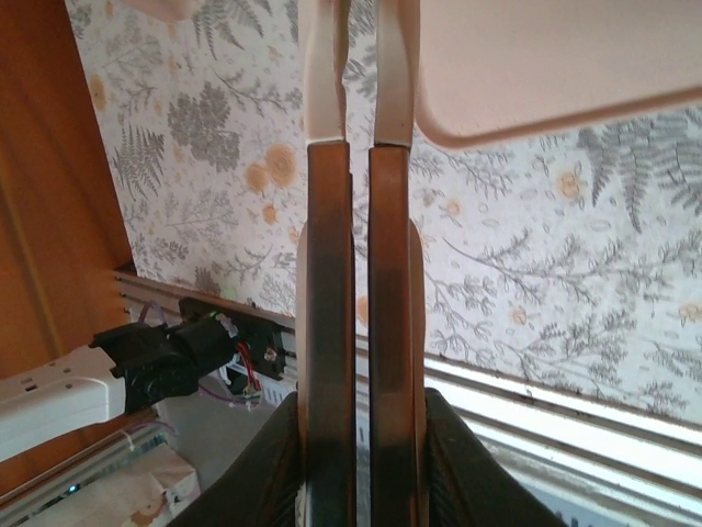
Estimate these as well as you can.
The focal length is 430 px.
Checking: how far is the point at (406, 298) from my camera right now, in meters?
Approximately 0.081 m.

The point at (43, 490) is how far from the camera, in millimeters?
Approximately 664 mm.

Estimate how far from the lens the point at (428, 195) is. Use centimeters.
Approximately 31.3 cm.

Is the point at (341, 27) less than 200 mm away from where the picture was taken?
Yes.

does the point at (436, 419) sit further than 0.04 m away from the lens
Yes.

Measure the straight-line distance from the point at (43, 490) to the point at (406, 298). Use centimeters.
Approximately 84.0 cm.

